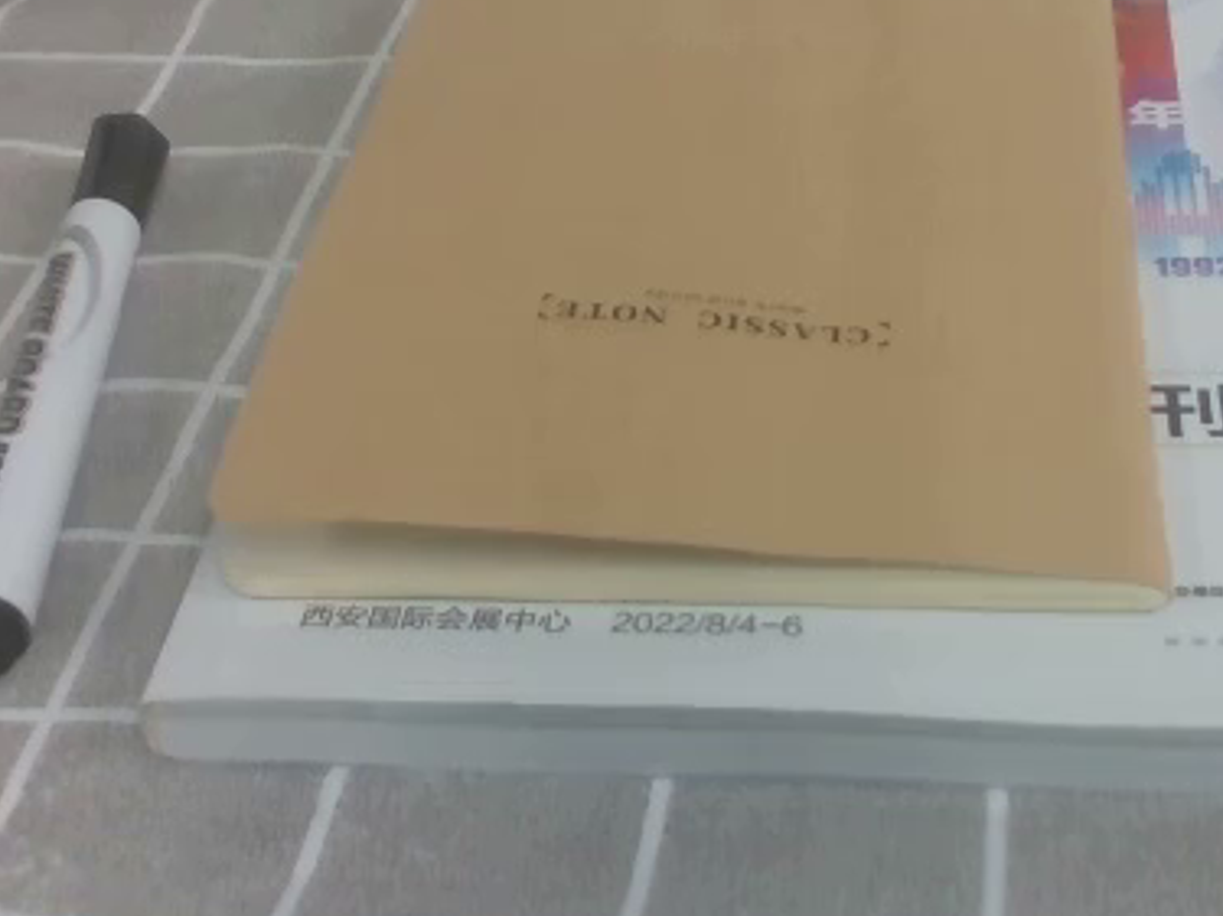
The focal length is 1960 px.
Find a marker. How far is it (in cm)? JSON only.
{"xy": [30, 409], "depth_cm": 34.1}
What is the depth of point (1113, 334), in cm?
32.8
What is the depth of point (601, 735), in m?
0.286
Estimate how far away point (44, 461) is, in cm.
33.3
